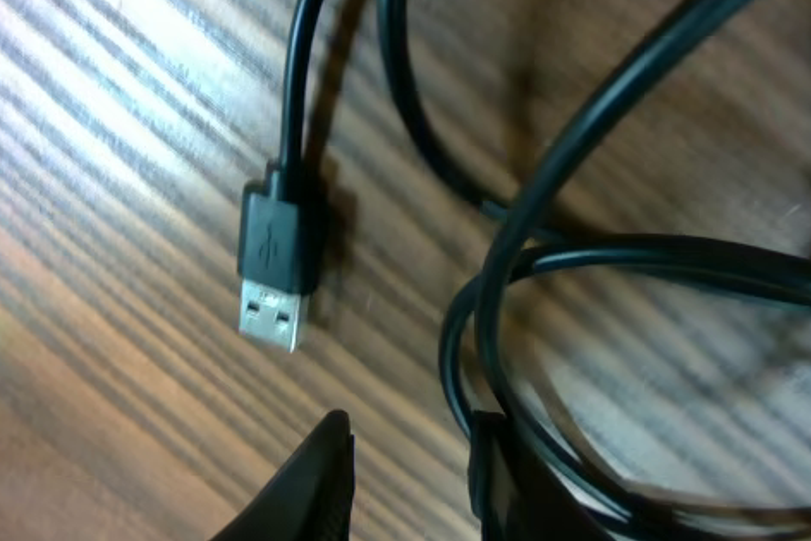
- lateral move to align with the black USB plug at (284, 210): left 0.9 in
- fingers to the black USB plug forward along the gripper's axis: 0.6 in
